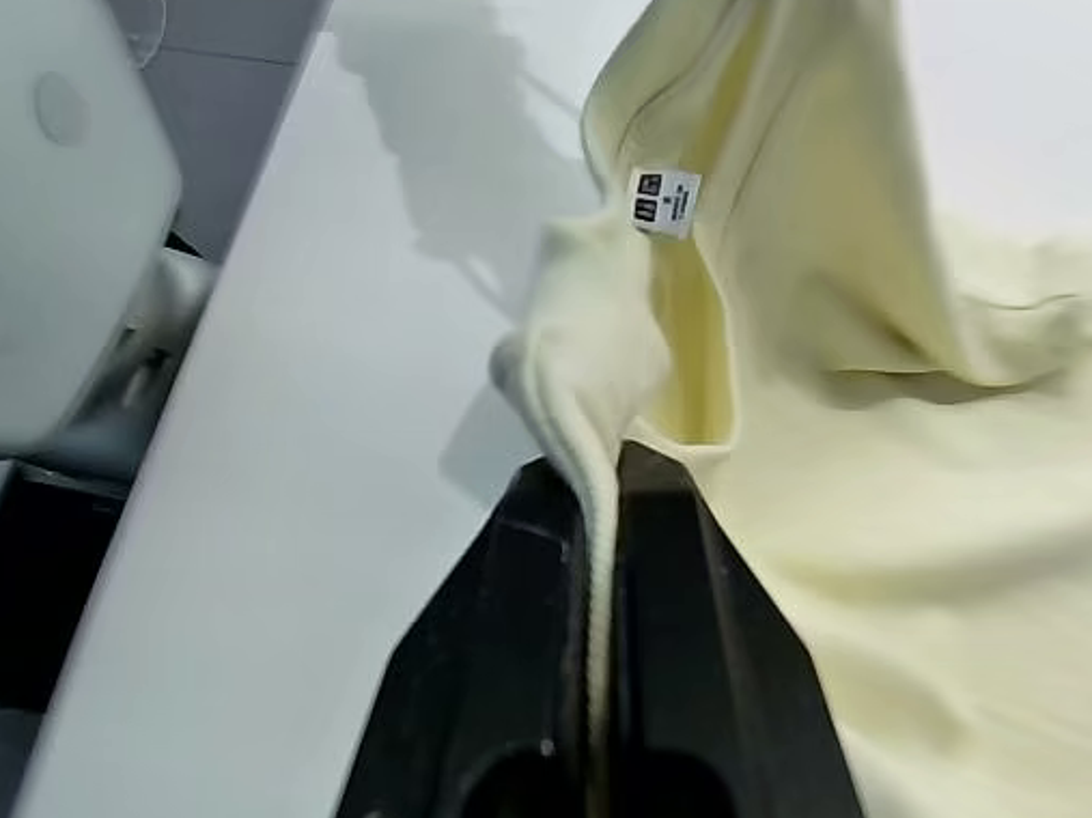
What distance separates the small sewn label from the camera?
13.8 centimetres.
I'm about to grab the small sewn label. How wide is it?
1.4 centimetres.
